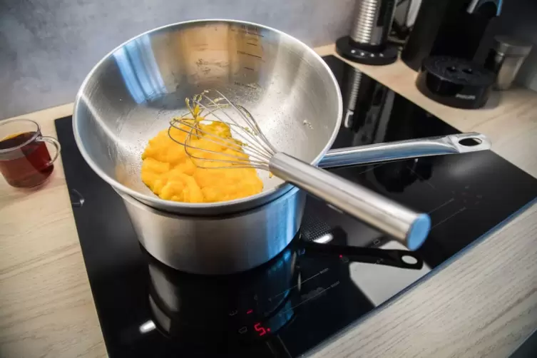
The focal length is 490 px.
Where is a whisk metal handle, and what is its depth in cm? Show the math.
Pixel: (354, 200)
Opposite edges: (270, 160), (426, 235)
Apparent span = sqrt((426 - 270)^2 + (235 - 160)^2) = 173 px
Physical span: about 13.4 cm
Distance = focal length * physical span / apparent span = 490 * 13.4 / 173 = 38.0 cm
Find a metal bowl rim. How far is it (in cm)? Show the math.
Pixel: (203, 205)
Opposite edges: (79, 147), (342, 110)
Apparent span = sqrt((342 - 79)^2 + (147 - 110)^2) = 266 px
Physical span: about 22.9 cm
Distance = focal length * physical span / apparent span = 490 * 22.9 / 266 = 42.2 cm
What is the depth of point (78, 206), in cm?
58.2
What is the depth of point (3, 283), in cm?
50.7
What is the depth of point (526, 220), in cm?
58.9
